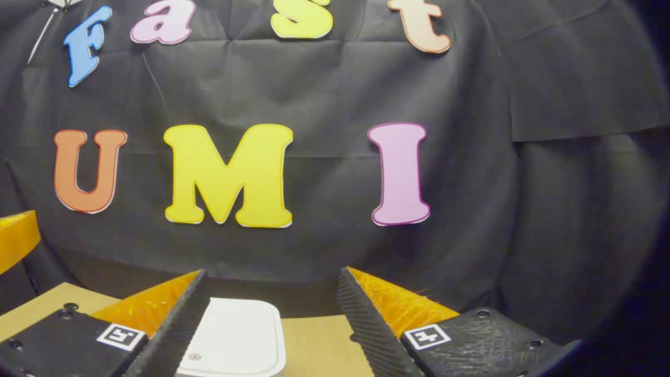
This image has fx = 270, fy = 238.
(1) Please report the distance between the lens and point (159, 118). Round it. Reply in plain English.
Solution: The depth of point (159, 118) is 58cm.
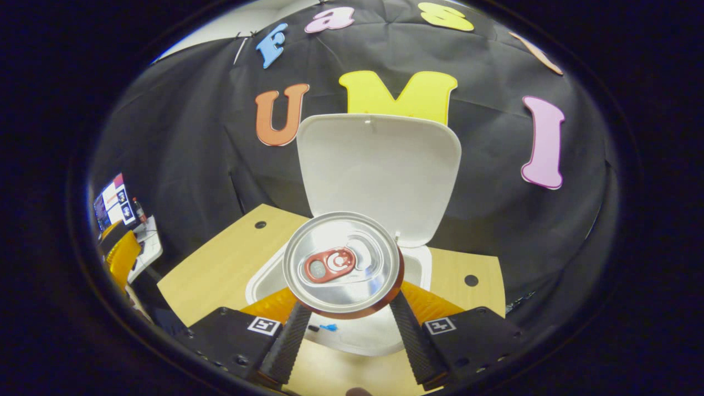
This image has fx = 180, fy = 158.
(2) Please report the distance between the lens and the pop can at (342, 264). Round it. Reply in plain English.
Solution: The depth of the pop can at (342, 264) is 9cm.
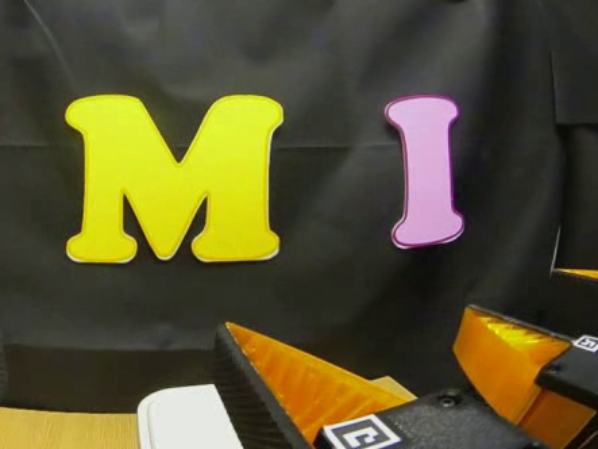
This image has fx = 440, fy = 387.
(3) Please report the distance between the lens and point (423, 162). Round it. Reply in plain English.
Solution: The depth of point (423, 162) is 75cm.
